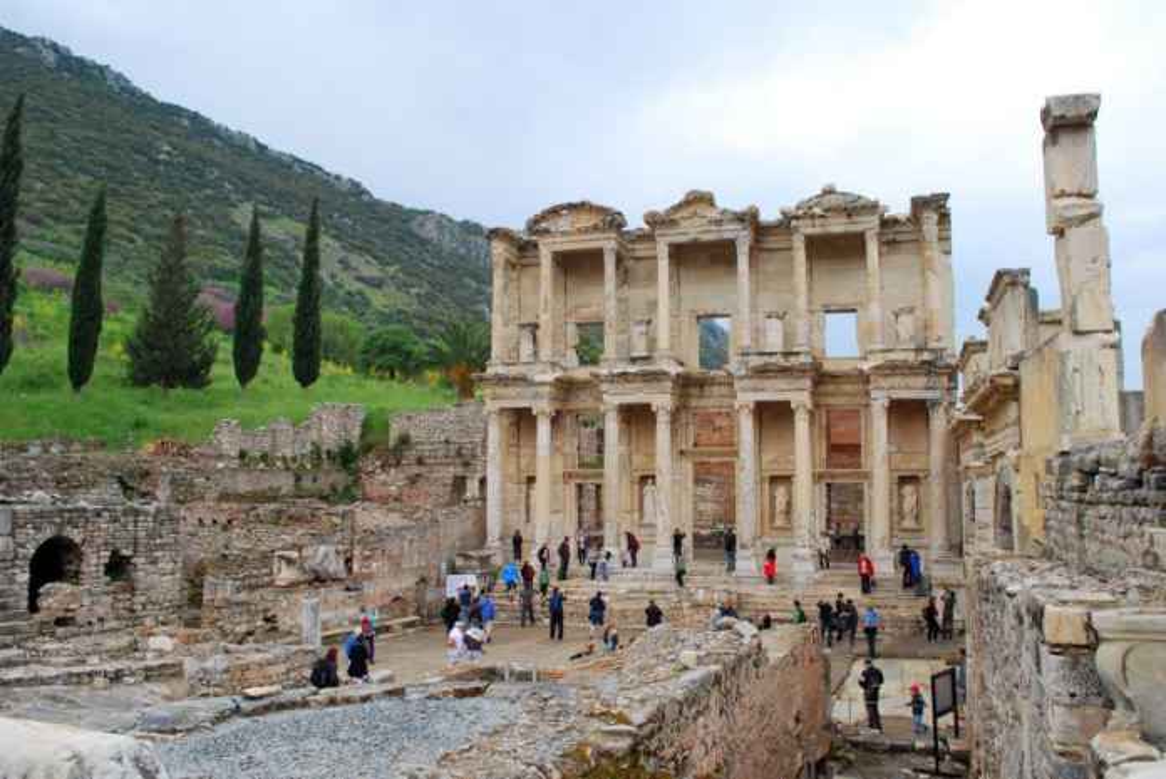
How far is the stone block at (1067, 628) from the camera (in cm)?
528.9
